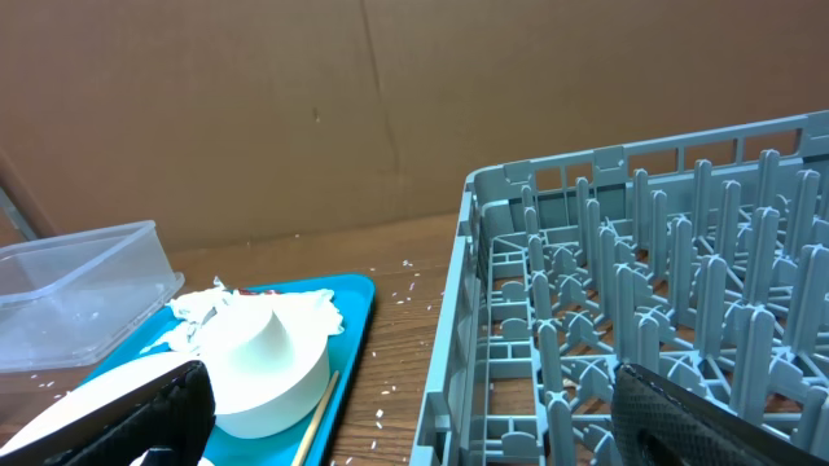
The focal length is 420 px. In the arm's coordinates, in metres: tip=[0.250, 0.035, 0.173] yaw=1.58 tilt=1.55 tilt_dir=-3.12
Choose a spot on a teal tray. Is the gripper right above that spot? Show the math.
Teal tray: pixel (280, 445)
Going straight down, the gripper lands: below the image
Offset right in the image ≈ -0.148 m
Offset up in the image ≈ 0.143 m
Image right, in the arm's axes = (cos(yaw), sin(yaw)) = (cos(1.58), sin(1.58)) = (-0.009, 1.000)
Image up, in the arm's axes = (-sin(yaw), cos(yaw)) = (-1.000, -0.009)
Move = offset right × image right + offset up × image up = -0.148 × (-0.009, 1.000) + 0.143 × (-1.000, -0.009) = (-0.142, -0.149) m
New position = tip + move = (0.250, 0.035) + (-0.142, -0.149) = (0.108, -0.114) m
Distance to move = √((-0.142)² + (-0.149)²) = 0.206 m
Lined up (within 0.02 m)? 0.206 ≥ 0.02, so no
